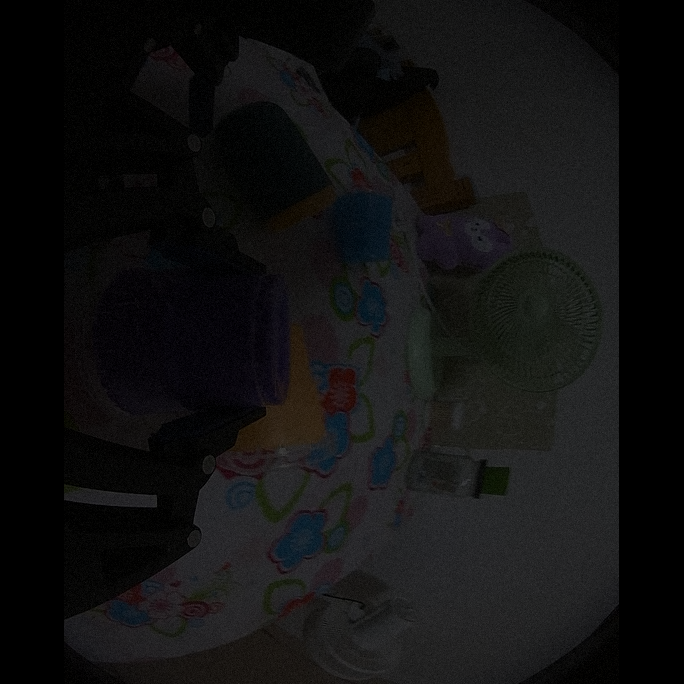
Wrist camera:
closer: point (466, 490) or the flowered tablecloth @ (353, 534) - the flowered tablecloth @ (353, 534)
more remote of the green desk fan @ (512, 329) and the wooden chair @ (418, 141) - the wooden chair
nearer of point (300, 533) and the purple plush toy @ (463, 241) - point (300, 533)
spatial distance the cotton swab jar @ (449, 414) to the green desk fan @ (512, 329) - 221 mm
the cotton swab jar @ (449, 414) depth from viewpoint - 444 mm
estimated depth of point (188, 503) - 66 mm
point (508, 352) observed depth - 289 mm
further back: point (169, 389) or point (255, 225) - point (255, 225)
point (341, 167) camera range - 305 mm
